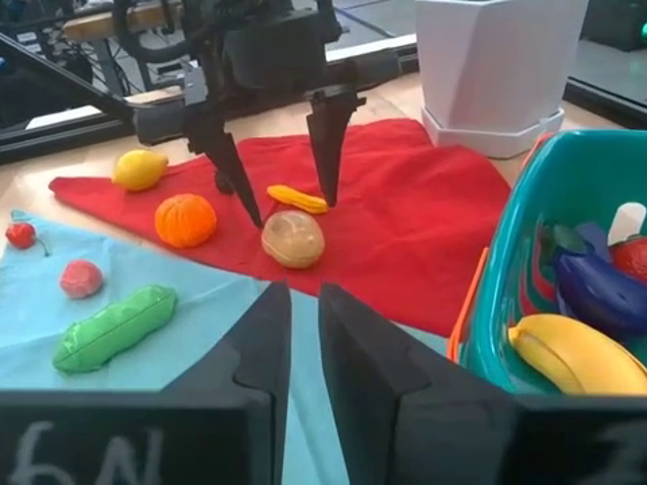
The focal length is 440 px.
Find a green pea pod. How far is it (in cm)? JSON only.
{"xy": [115, 328], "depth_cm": 29.1}
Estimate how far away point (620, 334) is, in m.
0.230
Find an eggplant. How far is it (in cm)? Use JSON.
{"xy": [609, 293], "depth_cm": 22.9}
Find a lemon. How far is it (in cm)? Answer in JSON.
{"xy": [140, 170], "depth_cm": 46.1}
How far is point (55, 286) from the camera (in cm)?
37.0
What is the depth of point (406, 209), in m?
0.368
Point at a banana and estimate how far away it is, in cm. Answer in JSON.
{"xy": [577, 353], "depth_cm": 20.6}
